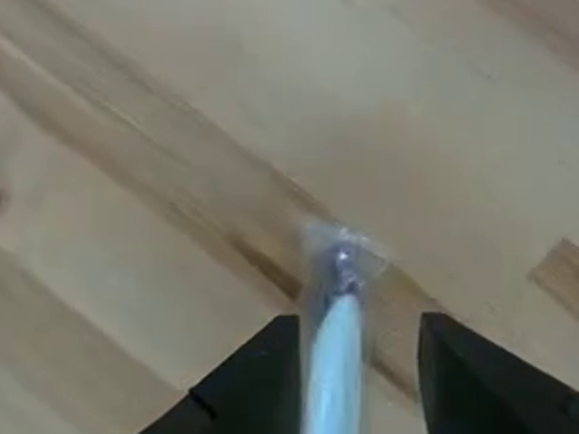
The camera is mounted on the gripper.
- what is distance of point 557,312 to the camera
Measure in cm.
= 13.4
- How far is the wrapped toothbrush at 331,360 from where the picture was taken? Measure in cm.
= 14.0
- Estimate depth: point 327,65. Measure in cm.
= 13.6
- Distance from the wrapped toothbrush at 331,360 to point 513,314? Measure in cm.
= 4.2
